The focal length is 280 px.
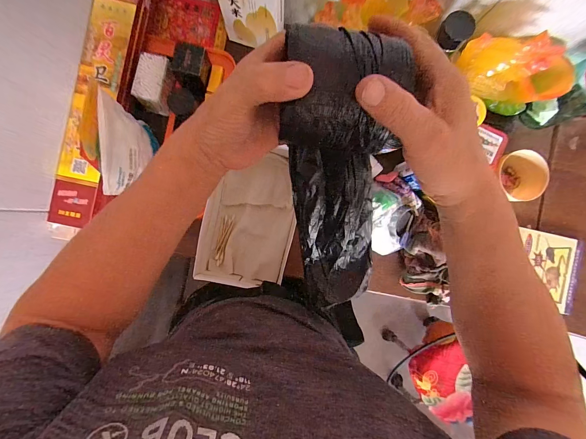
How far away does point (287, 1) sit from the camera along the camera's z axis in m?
0.53

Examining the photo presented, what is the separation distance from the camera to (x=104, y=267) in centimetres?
24.5

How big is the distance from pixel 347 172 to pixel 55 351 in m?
0.29

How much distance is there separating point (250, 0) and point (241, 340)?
0.53 metres

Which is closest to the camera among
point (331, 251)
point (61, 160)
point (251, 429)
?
point (251, 429)

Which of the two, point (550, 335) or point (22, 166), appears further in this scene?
point (22, 166)

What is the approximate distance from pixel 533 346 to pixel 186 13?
767 millimetres

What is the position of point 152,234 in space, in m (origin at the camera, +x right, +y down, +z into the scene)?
(-0.130, 0.014, 0.260)

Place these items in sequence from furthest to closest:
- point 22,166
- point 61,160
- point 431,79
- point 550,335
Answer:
1. point 61,160
2. point 22,166
3. point 550,335
4. point 431,79

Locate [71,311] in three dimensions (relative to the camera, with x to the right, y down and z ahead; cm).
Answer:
(-18.8, 7.8, 23.7)

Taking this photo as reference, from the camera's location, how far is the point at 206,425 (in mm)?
180

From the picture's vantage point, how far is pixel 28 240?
0.45m

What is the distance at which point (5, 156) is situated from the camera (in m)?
0.40

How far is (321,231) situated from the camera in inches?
13.53

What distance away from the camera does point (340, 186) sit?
301 mm

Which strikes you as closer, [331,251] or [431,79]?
[431,79]

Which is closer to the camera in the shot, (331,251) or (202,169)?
(202,169)

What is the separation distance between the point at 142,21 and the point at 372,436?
68.2cm

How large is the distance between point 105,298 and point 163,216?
88mm

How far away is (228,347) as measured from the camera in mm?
266

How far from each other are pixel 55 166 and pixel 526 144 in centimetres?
96.3

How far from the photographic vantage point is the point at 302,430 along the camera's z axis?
20.5 centimetres

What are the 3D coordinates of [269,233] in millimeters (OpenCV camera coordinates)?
(-49, 30, 588)
